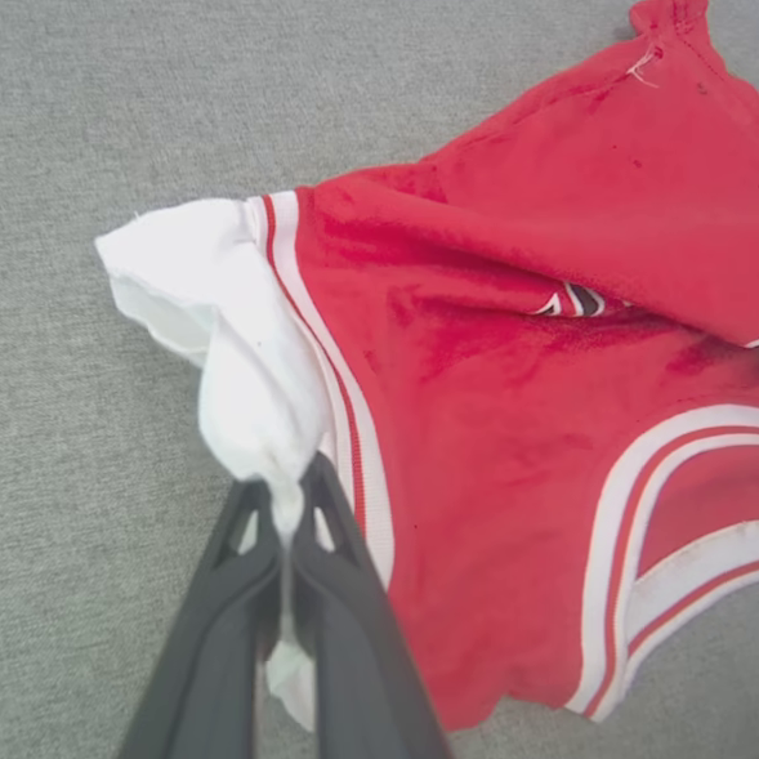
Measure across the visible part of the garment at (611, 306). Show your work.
True size ≈ 20.6 cm
Endpoints: (510, 104), (749, 583)
Size in the image = sqrt((749 - 510)^2 + (583 - 104)^2) = 535 px
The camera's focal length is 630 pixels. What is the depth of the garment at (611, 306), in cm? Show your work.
Depth = focal length * true size / size in the image = 630 * 20.6 / 535 = 24.3 cm
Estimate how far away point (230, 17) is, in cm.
26.2
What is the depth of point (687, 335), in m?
0.233
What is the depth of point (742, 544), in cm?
22.0
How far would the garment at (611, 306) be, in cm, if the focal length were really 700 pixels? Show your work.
Depth = focal length * true size / size in the image = 700 * 20.6 / 535 = 27.0 cm
